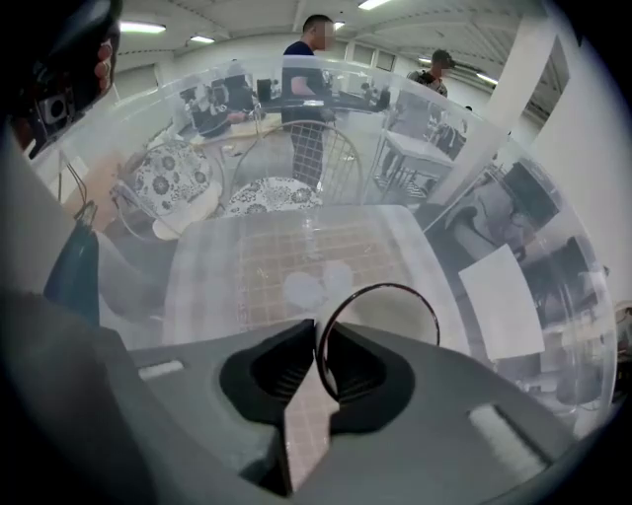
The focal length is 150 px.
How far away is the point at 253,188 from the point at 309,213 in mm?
397

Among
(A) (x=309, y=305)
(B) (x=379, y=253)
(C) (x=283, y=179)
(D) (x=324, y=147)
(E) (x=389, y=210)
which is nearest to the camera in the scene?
(A) (x=309, y=305)

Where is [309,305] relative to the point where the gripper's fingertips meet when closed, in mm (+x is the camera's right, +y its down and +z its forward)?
(-10, 48, 147)

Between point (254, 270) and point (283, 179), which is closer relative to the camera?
point (254, 270)

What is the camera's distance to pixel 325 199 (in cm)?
64.3

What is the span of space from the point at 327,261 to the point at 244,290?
0.553ft

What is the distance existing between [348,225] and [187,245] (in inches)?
15.09

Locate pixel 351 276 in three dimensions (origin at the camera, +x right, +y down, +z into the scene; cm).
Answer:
(6.3, 5.6, 28.6)

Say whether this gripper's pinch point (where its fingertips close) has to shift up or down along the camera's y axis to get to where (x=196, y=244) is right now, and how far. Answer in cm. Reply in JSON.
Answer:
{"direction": "up", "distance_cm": 6.3}

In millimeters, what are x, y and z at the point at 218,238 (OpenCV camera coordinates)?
(-226, -23, 300)

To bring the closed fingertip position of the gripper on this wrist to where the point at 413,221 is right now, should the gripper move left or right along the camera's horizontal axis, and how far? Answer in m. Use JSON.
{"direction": "right", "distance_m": 0.272}

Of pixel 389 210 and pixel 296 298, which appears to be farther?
pixel 389 210

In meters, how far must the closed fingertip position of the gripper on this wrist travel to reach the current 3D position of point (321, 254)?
0.202

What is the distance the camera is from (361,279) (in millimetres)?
285

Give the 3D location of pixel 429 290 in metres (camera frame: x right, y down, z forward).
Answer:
(0.243, 0.094, 0.281)

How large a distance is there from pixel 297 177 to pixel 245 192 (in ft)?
0.793

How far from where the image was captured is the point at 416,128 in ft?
3.780

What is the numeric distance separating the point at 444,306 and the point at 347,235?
0.918 ft

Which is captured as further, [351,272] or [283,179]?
[283,179]

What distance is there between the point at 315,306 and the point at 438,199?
74.72 inches

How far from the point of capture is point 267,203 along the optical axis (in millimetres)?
602

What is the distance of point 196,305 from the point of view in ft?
0.744

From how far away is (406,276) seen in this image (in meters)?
0.294

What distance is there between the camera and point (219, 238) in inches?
11.82

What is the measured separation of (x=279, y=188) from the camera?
630 mm

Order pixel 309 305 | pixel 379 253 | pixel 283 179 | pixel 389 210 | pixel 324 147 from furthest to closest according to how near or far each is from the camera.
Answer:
pixel 283 179, pixel 324 147, pixel 389 210, pixel 379 253, pixel 309 305

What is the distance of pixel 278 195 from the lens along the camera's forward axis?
0.623 meters
